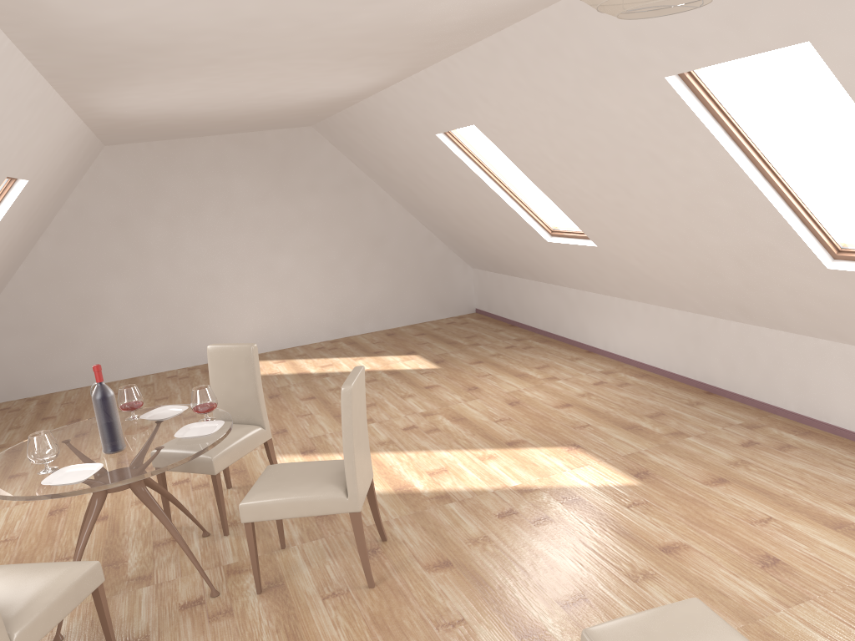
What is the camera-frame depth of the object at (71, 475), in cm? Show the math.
Edges: (44, 478), (99, 469)
True size parallel to the image plane ≈ 25.1 cm
Apparent size = √((99 − 44)² + (478 − 469)²) = 56 px
Focal length ≈ 740 px
Depth = focal length × true size ÷ apparent size = 740 × 25.1 ÷ 56 = 331.7 cm
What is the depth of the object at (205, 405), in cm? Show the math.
Edges: (205, 384), (205, 420)
True size parallel to the image plane ≈ 18.9 cm
Apparent size = 420 − 384 = 36 px
Depth = focal length × true size ÷ apparent size = 740 × 18.9 ÷ 36 = 388.5 cm
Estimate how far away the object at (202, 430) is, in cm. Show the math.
Edges: (176, 432), (223, 425)
True size parallel to the image plane ≈ 24.2 cm
Apparent size = √((223 − 176)² + (432 − 425)²) = 48 px
Depth = focal length × true size ÷ apparent size = 740 × 24.2 ÷ 48 = 373.1 cm
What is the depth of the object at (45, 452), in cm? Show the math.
Edges: (43, 430), (43, 475)
True size parallel to the image plane ≈ 20.8 cm
Apparent size = 475 − 430 = 45 px
Depth = focal length × true size ÷ apparent size = 740 × 20.8 ÷ 45 = 342.0 cm
